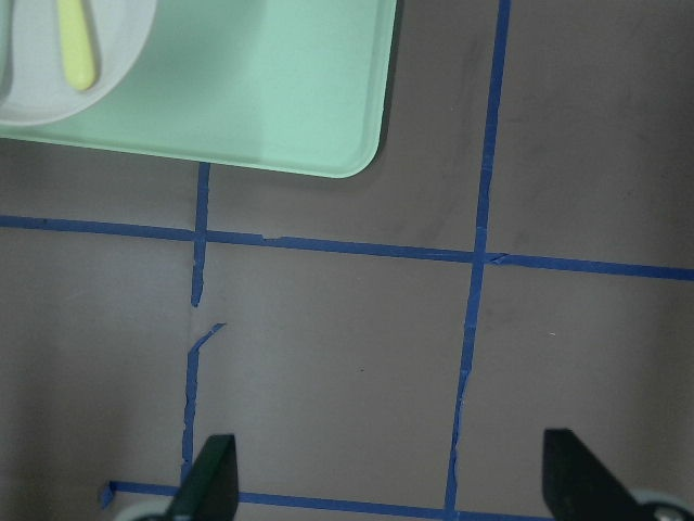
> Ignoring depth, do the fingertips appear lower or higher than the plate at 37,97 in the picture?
lower
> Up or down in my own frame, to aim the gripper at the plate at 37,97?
up
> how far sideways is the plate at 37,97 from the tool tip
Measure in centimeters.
left 28.1 centimeters
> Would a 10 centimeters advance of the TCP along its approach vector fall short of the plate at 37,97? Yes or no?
yes
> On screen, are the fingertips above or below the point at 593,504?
above
